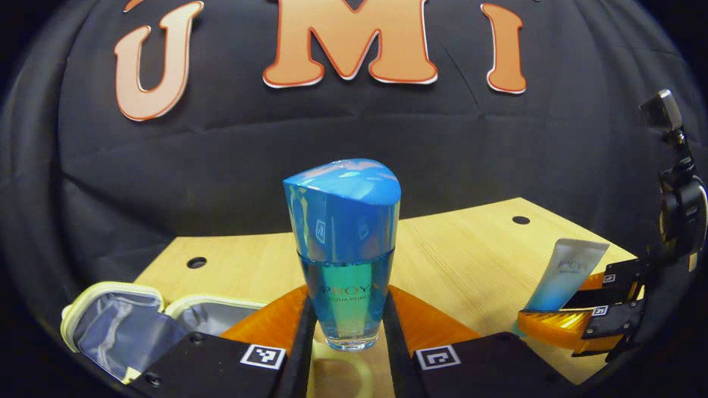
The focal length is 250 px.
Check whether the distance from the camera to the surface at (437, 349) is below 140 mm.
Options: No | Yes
Yes
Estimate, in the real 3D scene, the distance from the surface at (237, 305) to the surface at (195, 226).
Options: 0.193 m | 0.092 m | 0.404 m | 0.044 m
0.404 m
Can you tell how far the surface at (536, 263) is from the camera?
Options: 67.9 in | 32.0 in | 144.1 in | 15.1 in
15.1 in
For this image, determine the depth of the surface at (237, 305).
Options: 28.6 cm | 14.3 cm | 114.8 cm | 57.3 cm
28.6 cm
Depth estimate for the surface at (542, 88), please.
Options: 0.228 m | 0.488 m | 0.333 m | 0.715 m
0.488 m
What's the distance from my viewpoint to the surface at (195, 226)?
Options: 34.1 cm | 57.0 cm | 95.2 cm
57.0 cm
